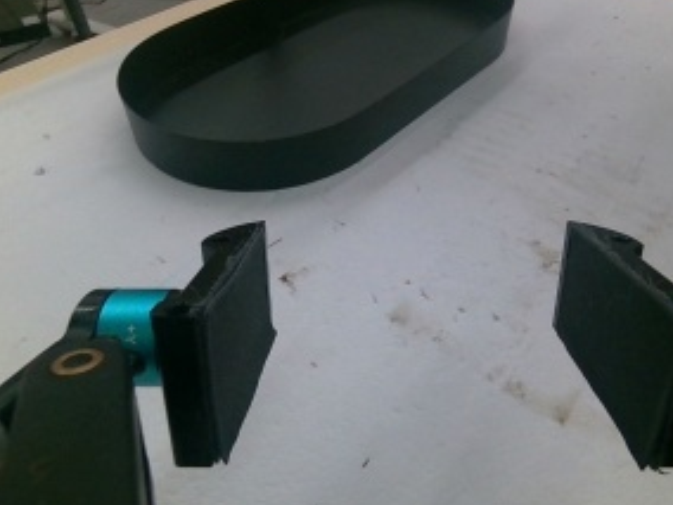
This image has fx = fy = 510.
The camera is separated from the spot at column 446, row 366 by 7.4 in.
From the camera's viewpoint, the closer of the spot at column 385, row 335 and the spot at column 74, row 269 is the spot at column 385, row 335.
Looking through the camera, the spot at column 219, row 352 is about 3.2 in away.
